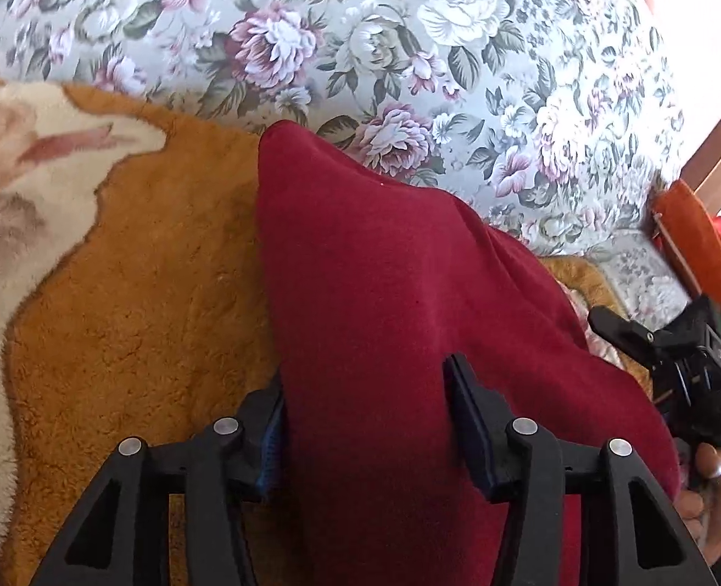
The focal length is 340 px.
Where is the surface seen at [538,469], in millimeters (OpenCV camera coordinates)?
(39, 39, 60)

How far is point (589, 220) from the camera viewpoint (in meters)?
0.427

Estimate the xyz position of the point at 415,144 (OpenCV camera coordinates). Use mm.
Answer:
(55, -150, 318)

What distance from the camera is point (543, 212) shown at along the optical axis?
0.402 meters

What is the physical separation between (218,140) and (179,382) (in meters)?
0.212

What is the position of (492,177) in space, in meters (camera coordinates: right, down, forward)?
(0.153, -0.134, 0.358)

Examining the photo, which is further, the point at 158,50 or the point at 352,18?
the point at 352,18

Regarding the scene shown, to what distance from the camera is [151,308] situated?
0.405 ft

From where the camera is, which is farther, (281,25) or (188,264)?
(281,25)

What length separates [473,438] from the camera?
0.270 feet

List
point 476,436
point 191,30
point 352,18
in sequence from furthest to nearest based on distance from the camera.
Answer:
point 352,18
point 191,30
point 476,436

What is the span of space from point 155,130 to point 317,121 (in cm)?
14.6

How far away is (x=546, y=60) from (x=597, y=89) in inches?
4.65

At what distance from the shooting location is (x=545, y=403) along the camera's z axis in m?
0.134

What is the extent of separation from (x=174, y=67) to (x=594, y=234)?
599 millimetres

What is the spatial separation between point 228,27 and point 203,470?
0.316m

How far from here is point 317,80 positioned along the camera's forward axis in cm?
25.9

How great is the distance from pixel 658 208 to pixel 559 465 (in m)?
0.673

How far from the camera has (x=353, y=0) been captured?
0.753 ft

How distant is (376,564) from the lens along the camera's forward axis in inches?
2.87

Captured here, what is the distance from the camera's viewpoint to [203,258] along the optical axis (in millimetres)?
156

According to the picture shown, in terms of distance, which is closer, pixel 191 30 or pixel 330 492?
pixel 330 492

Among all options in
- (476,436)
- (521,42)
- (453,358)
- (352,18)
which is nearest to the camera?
(476,436)
